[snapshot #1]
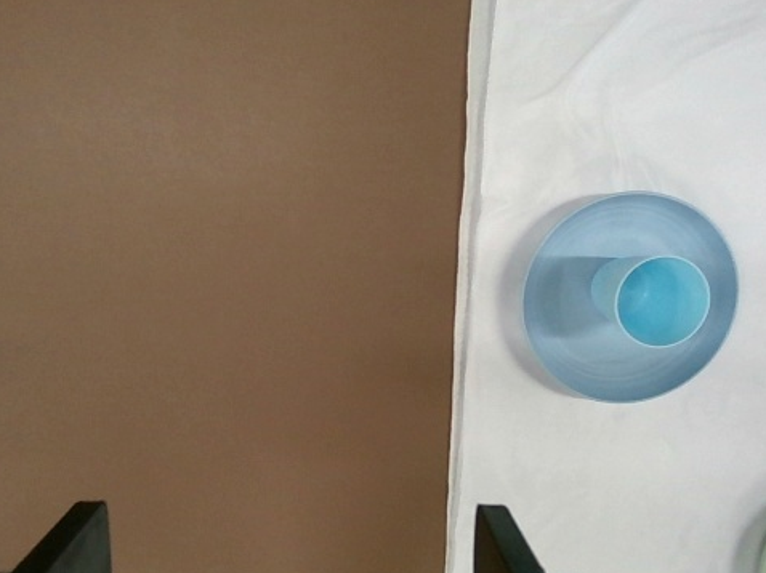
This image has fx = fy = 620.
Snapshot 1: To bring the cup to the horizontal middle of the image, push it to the left.
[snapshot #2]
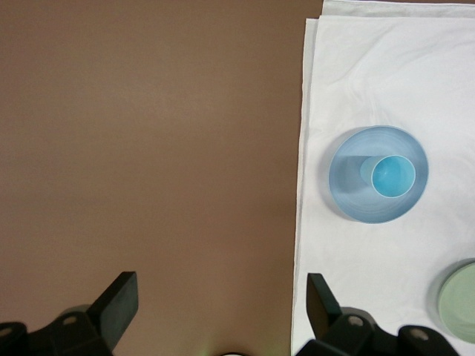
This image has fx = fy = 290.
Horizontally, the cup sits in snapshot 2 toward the right.
